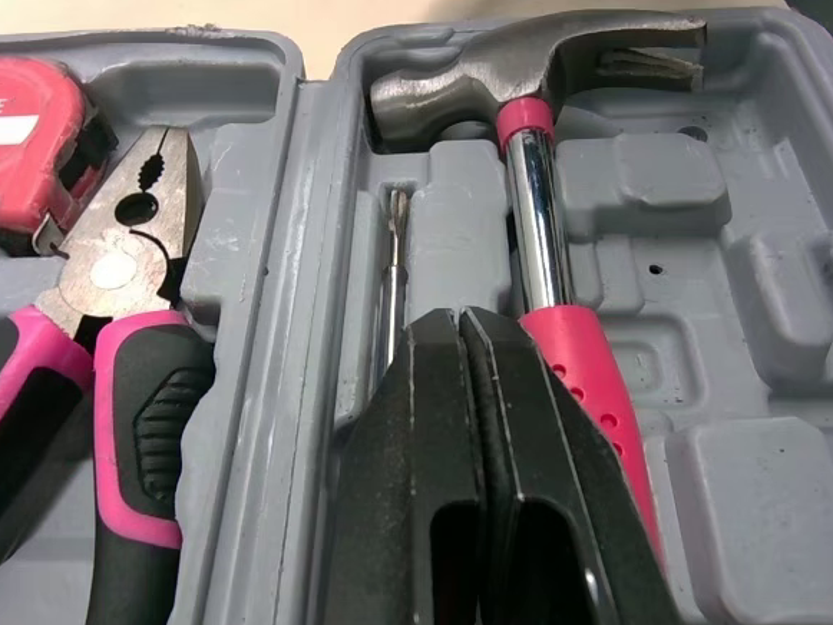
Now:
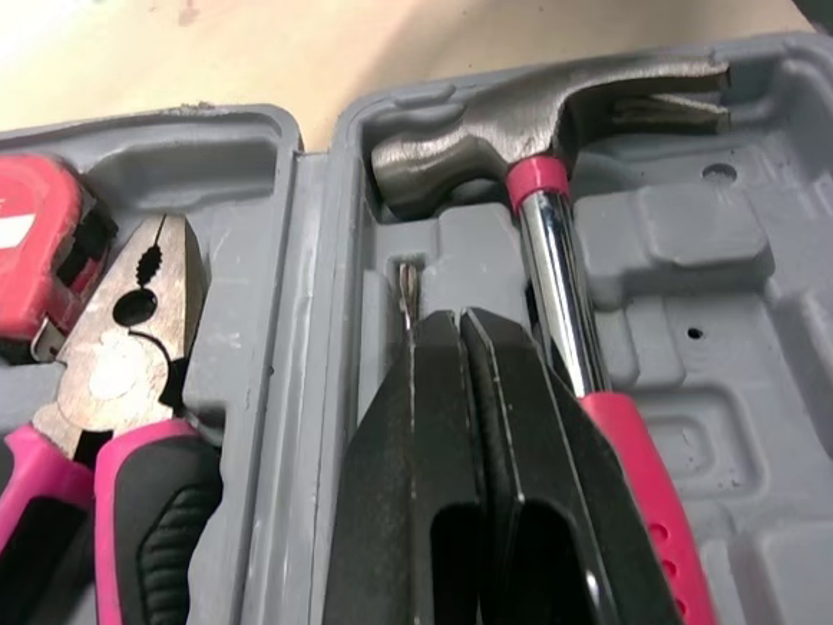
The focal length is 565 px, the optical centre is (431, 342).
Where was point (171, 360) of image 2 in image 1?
[170, 258]
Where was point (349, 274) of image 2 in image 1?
[344, 190]
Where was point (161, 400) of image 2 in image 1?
[159, 293]
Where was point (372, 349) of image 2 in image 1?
[361, 260]
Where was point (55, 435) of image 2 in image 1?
[56, 317]
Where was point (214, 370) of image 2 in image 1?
[211, 269]
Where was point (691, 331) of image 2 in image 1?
[652, 268]
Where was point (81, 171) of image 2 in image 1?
[83, 80]
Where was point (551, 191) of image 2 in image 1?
[536, 130]
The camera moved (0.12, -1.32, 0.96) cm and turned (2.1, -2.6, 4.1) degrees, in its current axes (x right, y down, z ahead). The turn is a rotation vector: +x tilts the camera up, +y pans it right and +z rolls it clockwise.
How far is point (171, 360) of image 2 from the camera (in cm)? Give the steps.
In image 1: (170, 258)
Lens distortion: small
Corrected for the turn = (170, 258) rotated by (-2.1, 2.6, -4.1) degrees = (197, 298)
Disparity in y = 298 - 360 = -62 px
Pixels from centre = 298 - 342 = -44 px
Depth = (focal length * move down - pixels from centre * move ahead) / disparity = (565 * (-1.32) - (-44) * 0.96) / (-62) = (-745.8 - (-42.24)) / (-62) = -703.56 / (-62) = 11.3 cm
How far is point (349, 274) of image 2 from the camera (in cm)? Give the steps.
In image 1: (344, 190)
Lens distortion: small
Corrected for the turn = (344, 190) rotated by (-2.1, 2.6, -4.1) degrees = (361, 218)
Disparity in y = 218 - 274 = -56 px
Pixels from centre = 218 - 342 = -124 px
Depth = (focal length * move down - pixels from centre * move ahead) / disparity = (565 * (-1.32) - (-124) * 0.96) / (-56) = (-745.8 - (-119.04)) / (-56) = -626.76 / (-56) = 11.2 cm
